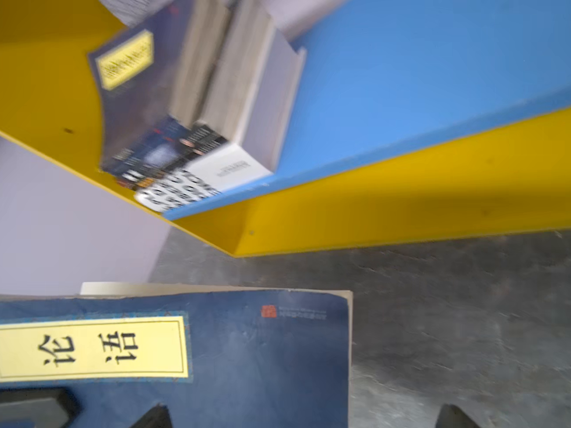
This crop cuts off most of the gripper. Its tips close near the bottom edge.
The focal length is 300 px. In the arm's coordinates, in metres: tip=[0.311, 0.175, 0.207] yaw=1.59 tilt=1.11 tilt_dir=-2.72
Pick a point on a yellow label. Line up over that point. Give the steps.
Yellow label: at (100, 346)
Spot straight below the gripper: (454, 424)
Gap right in the picture: about -0.094 m
Gap up in the picture: about 0.031 m
Picture right, in the arm's axes = (cos(yaw), sin(yaw)) = (cos(1.59), sin(1.59)) = (-0.019, 1.000)
Picture up, in the arm's axes = (-sin(yaw), cos(yaw)) = (-1.000, -0.019)
Move = gap right * picture right + gap up * picture up = -0.094 * (-0.019, 1.000) + 0.031 * (-1.000, -0.019) = (-0.029, -0.095) m
New position = tip + move = (0.311, 0.175) + (-0.029, -0.095) = (0.282, 0.080) m
Length of the move = sqrt((-0.029)^2 + (-0.095)^2) = 0.099 m
Already lined up (within 0.02 m)? 0.099 >= 0.02, so no
